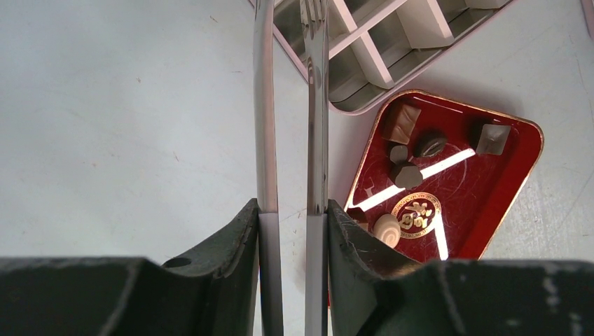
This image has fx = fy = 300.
[request] To turn away from the tray at 468,188, should the wrist camera pan right or left?
1) right
2) left
[reply] 2) left
[request] Suppose a sheet of paper hides the photo's right half. Would most of the round gold emblem be hidden?
1) no
2) yes
[reply] 2) yes
